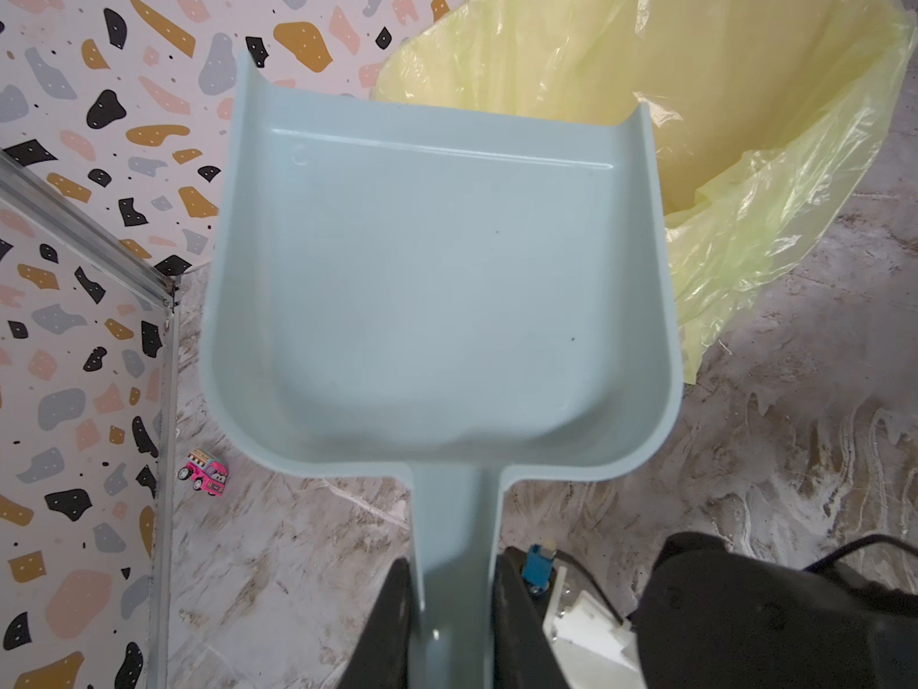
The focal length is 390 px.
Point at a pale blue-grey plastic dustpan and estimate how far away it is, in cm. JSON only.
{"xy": [433, 287], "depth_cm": 12.3}
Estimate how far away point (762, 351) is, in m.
0.378
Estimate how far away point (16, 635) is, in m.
0.335
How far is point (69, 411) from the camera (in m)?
0.440
